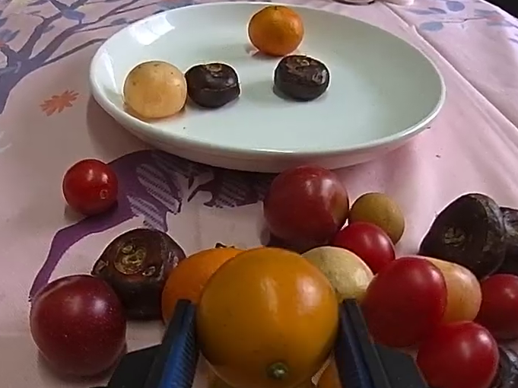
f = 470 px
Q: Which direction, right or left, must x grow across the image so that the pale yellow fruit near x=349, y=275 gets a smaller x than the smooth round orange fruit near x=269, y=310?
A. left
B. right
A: A. left
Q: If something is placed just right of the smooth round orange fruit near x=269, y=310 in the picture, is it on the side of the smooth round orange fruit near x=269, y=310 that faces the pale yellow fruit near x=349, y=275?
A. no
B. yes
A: B. yes
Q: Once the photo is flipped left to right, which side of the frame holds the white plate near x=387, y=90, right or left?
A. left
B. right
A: A. left
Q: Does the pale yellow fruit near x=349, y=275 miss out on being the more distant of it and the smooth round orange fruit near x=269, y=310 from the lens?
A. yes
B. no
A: B. no
